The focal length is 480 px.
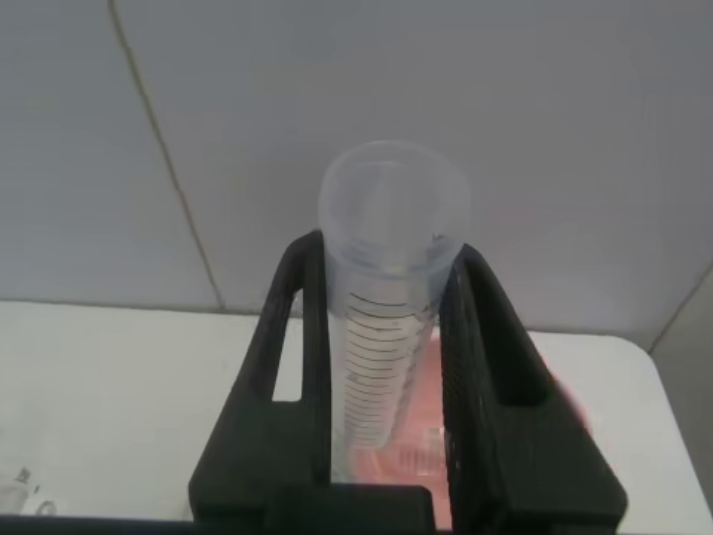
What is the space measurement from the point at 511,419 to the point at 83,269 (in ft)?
1.521

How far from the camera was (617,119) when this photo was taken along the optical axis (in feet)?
0.970

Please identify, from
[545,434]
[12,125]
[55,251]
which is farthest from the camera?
[55,251]

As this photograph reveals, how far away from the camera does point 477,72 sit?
28.1 centimetres

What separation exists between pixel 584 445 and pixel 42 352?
50.1cm

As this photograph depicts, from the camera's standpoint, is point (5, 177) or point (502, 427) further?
point (5, 177)

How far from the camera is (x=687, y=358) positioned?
0.446m

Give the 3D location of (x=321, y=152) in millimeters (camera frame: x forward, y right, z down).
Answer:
(329, -24, -78)

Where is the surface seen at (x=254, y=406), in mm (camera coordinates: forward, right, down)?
(78, -17, 23)

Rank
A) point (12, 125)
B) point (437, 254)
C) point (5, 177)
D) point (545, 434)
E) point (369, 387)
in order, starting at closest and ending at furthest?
point (545, 434)
point (437, 254)
point (369, 387)
point (12, 125)
point (5, 177)

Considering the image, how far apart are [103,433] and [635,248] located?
1.456 ft

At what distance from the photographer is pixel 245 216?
0.378 m

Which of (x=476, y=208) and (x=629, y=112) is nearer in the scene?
(x=629, y=112)

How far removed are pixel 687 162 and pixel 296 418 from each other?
33.6cm

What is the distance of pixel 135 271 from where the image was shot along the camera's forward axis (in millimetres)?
439

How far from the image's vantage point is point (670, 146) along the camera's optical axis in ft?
1.004

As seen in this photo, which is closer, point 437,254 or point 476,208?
point 437,254

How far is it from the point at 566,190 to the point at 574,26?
4.38 inches

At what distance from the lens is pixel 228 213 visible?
377mm

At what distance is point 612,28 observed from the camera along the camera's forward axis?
10.21 inches

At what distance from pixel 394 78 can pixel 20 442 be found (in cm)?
40.3

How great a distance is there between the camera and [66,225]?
0.403 m

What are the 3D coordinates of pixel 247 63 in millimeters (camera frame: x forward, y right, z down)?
(288, -66, -123)
